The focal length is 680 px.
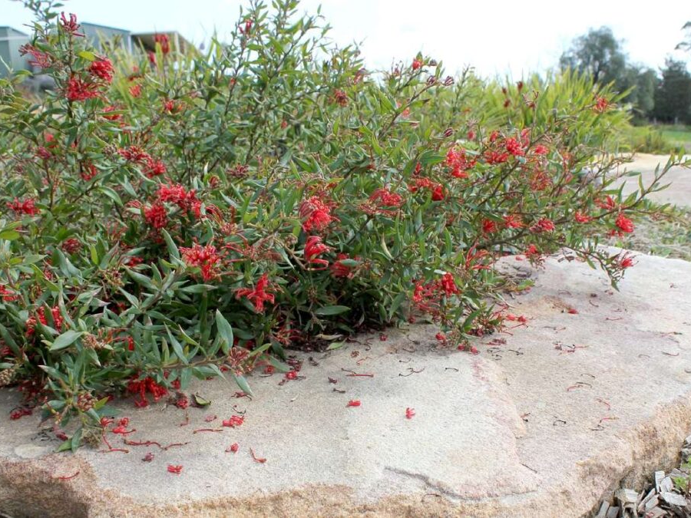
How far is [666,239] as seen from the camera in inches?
283

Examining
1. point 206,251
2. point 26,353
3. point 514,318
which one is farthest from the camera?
point 514,318

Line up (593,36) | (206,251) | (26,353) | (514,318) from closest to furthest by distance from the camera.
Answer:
(206,251) < (26,353) < (514,318) < (593,36)

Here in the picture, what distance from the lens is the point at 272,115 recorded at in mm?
3736

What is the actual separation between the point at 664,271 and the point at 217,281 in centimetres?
355

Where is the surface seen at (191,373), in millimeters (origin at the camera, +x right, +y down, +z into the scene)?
(-565, 419, 2487)

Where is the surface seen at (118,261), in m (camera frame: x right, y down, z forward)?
(-0.89, 0.01, 2.66)

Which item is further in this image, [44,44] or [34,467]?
[44,44]

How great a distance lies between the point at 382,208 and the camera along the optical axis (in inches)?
118

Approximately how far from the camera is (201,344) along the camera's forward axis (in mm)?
2729

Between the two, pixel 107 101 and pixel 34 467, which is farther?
pixel 107 101

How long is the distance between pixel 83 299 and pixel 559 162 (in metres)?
3.00

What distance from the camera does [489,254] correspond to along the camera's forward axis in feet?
11.4

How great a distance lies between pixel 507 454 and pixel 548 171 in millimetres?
2281

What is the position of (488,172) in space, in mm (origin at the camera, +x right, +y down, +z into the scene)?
(776, -471, 3725)

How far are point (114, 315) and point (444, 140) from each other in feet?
5.83

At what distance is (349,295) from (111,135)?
137cm

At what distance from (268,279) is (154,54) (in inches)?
186

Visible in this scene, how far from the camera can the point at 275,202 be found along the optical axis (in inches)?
105

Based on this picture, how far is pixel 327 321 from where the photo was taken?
11.0 ft

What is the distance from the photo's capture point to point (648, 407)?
2.94 metres

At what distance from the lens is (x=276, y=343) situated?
3.10 meters

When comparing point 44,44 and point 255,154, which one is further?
point 255,154
